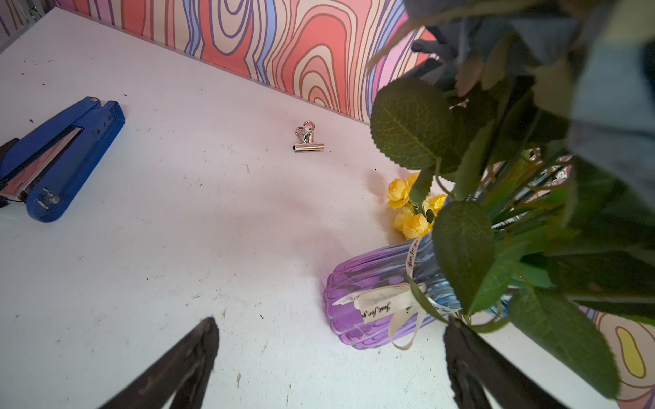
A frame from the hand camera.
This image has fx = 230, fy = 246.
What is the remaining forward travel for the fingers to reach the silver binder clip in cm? 38.8 centimeters.
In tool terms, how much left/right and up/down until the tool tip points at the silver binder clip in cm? Left: 4.2 centimeters, up: 0.1 centimeters.
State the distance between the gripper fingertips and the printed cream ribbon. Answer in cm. 13.3 centimeters.
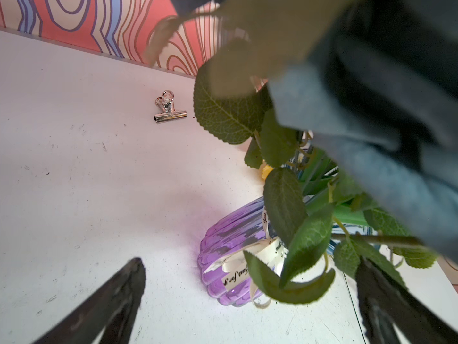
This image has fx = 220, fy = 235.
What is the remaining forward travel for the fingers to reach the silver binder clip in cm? 34.6 centimeters.
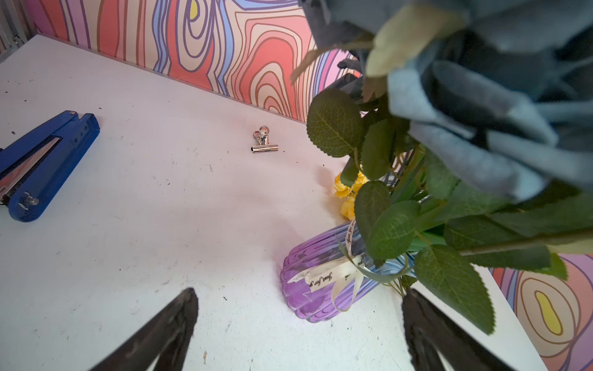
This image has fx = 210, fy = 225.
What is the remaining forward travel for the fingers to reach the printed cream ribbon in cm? 7.5 centimeters.
